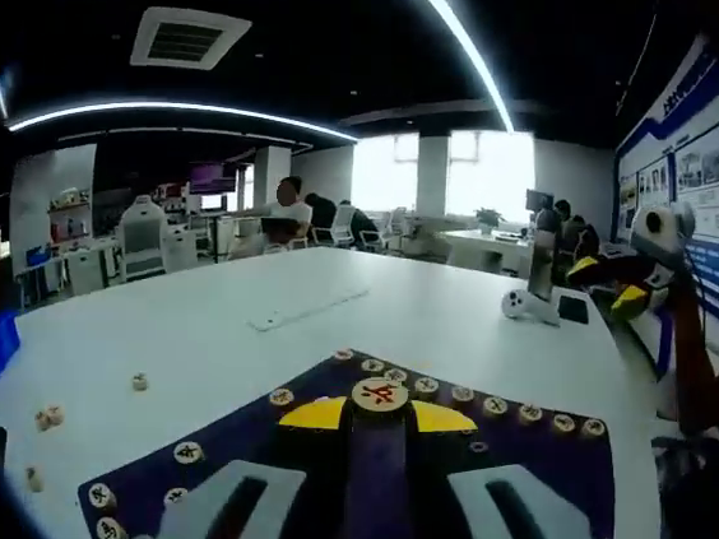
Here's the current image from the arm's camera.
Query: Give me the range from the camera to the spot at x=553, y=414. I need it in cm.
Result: 20.6 centimetres
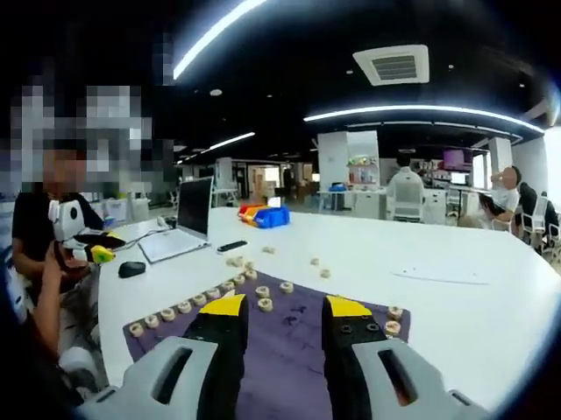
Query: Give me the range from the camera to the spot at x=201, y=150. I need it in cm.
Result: 531.0 centimetres
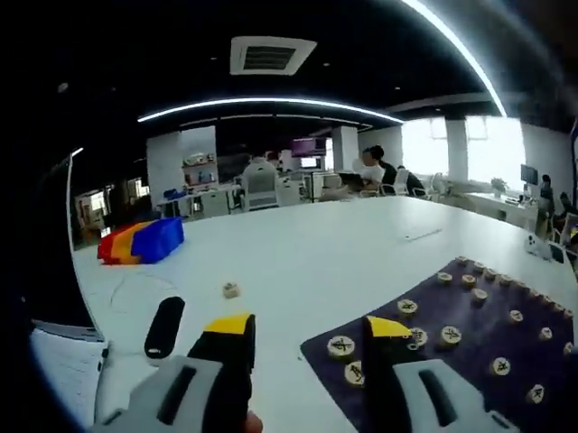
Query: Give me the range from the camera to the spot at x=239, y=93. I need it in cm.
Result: 276.2 centimetres
